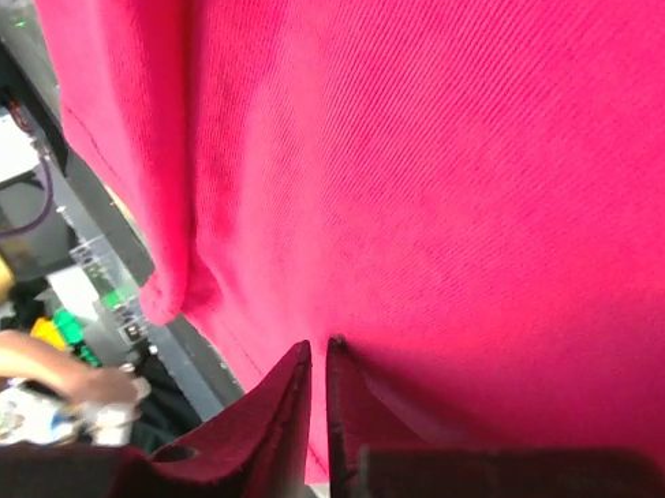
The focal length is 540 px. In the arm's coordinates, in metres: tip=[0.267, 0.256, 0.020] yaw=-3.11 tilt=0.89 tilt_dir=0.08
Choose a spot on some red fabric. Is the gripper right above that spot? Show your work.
Red fabric: pixel (485, 171)
Where the gripper would land: (329, 346)
Offset right in the picture ≈ 0.029 m
Offset up in the picture ≈ 0.077 m
Picture right, in the arm's axes = (cos(yaw), sin(yaw)) = (cos(-3.11), sin(-3.11)) = (-1.000, -0.032)
Picture up, in the arm's axes = (-sin(yaw), cos(yaw)) = (0.032, -1.000)
Move = offset right × picture right + offset up × picture up = 0.029 × (-1.000, -0.032) + 0.077 × (0.032, -1.000) = (-0.027, -0.078) m
Goal = tip + move = (0.267, 0.256) + (-0.027, -0.078) = (0.240, 0.178) m
Distance to move = √((-0.027)² + (-0.078)²) = 0.083 m
Lined up (within 0.02 m)? 0.083 ≥ 0.02, so no
